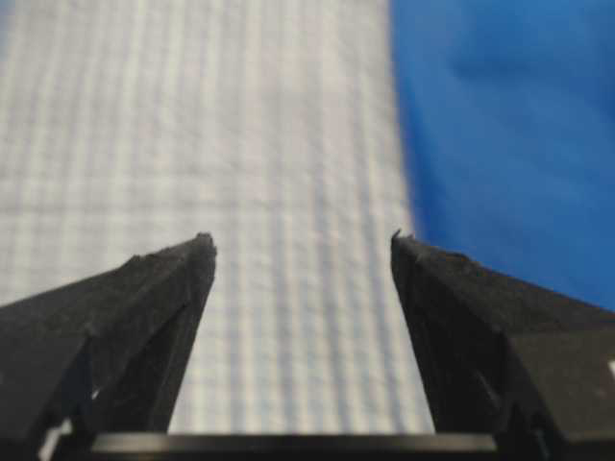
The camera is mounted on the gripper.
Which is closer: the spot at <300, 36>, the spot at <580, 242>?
the spot at <580, 242>
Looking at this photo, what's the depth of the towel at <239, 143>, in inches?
15.6 inches
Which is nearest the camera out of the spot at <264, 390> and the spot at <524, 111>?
the spot at <264, 390>
